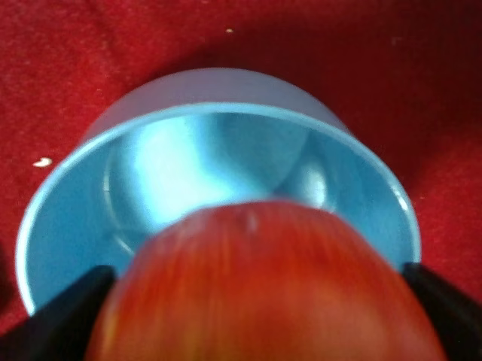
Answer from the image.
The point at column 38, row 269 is 5.0 centimetres above the tabletop.
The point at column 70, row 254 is 3.4 centimetres above the tabletop.
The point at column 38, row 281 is 5.1 centimetres above the tabletop.
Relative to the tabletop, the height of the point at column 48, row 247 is 4.3 centimetres.
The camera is 15.4 centimetres above the tabletop.
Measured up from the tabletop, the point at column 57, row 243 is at 3.8 centimetres.
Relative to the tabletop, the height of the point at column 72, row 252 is 3.3 centimetres.
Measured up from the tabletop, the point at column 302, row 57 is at 0.0 centimetres.
